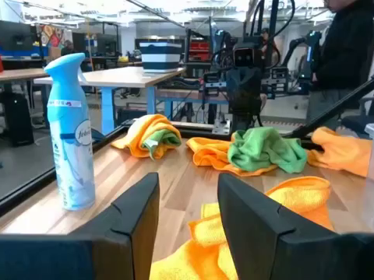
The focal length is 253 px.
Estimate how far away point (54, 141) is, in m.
0.38
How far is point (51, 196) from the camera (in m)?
0.45
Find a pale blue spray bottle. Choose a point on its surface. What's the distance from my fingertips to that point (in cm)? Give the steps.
Where the fingertips would meet: pixel (191, 186), depth: about 11.0 cm
Pale blue spray bottle: pixel (69, 132), depth: about 36.7 cm
Forward = object depth - fingertip depth = 36.7 - 11.0 = 25.7 cm
Right of the fingertips: about -15.4 cm
Down from the fingertips: about -3.3 cm
Distance = sqrt(forward^2 + right^2 + down^2) = sqrt(25.7^2 + (-15.4)^2 + (-3.3)^2) = 30.1 cm
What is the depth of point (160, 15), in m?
4.16
